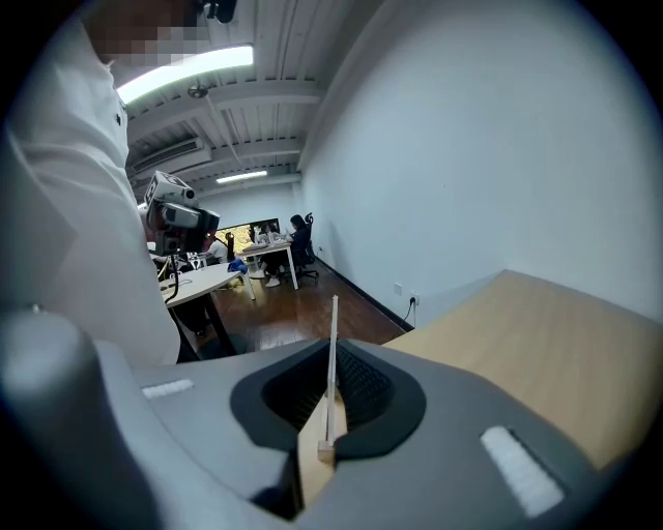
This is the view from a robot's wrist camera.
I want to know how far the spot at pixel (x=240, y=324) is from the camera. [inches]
About 61.9 inches
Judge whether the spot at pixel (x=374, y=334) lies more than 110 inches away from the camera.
No
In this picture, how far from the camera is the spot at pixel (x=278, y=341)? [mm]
About 1294 millimeters
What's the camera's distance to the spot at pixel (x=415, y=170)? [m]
About 0.816 meters
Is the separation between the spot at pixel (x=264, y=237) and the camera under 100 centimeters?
No
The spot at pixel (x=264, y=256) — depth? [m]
About 2.397 meters
